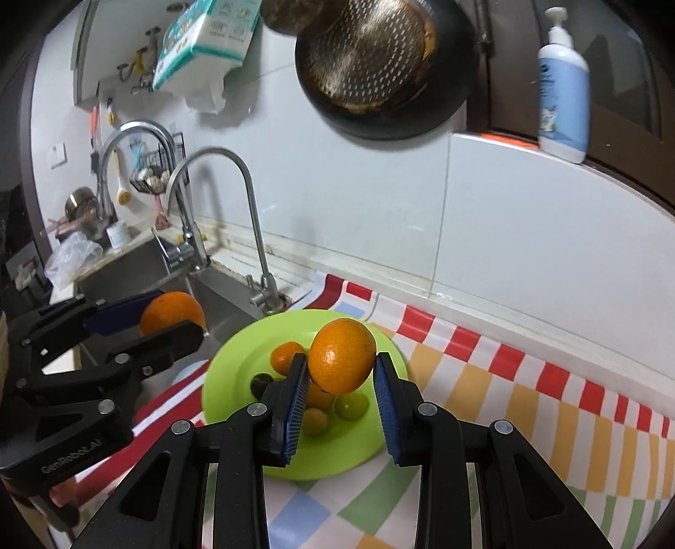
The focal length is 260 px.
- farther from camera: the surface at (533, 197) or the surface at (458, 226)?
- the surface at (458, 226)
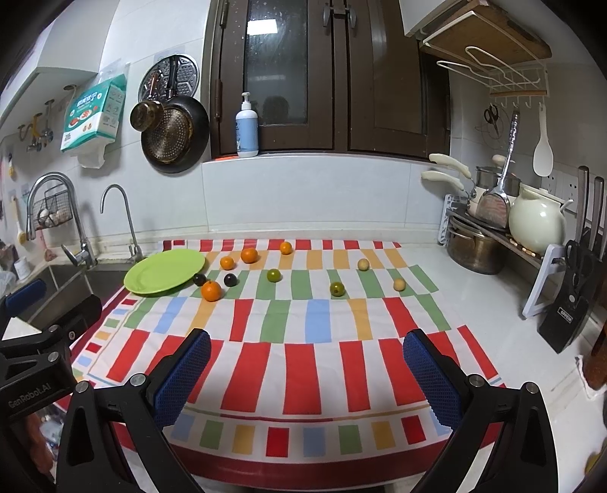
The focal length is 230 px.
- farther from camera: the surface at (305, 77) or the surface at (118, 229)?
- the surface at (118, 229)
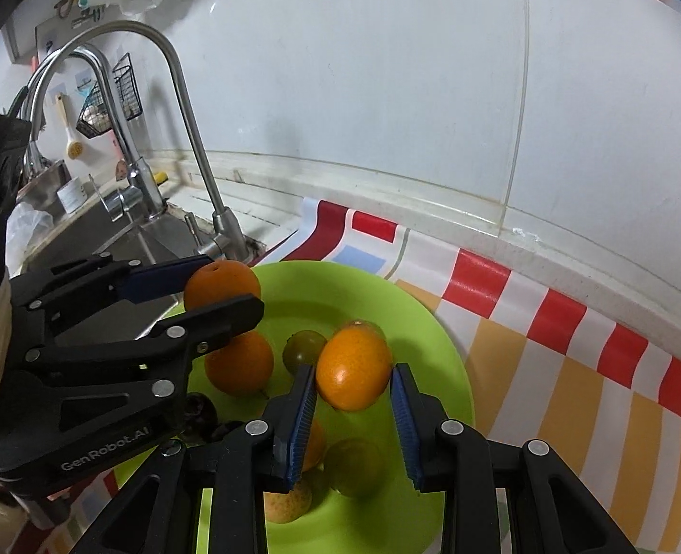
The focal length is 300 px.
- farther from camera: the surface at (367, 201) or the surface at (545, 156)?
- the surface at (367, 201)
